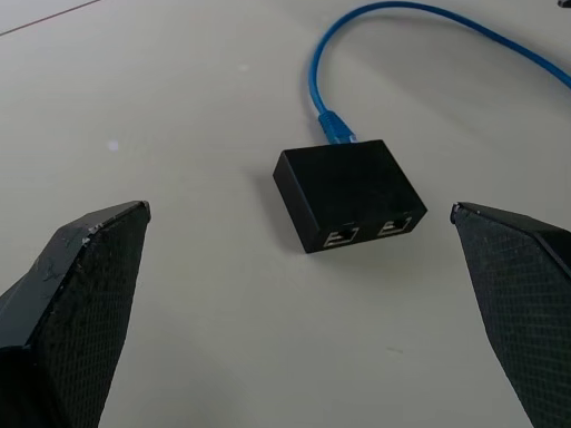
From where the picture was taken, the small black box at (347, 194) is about 18 centimetres away.
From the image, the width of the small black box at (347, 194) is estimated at 6 centimetres.
